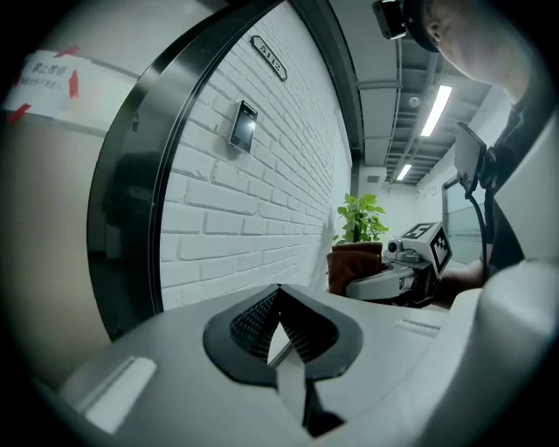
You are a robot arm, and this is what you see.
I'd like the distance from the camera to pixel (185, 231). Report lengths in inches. about 10.4in
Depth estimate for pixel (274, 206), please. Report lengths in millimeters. about 542mm
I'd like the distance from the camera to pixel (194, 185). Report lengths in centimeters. about 26.8cm
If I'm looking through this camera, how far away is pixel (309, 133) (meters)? about 0.755m
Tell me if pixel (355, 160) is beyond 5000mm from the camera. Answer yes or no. no
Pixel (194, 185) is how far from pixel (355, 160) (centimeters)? about 434.4cm
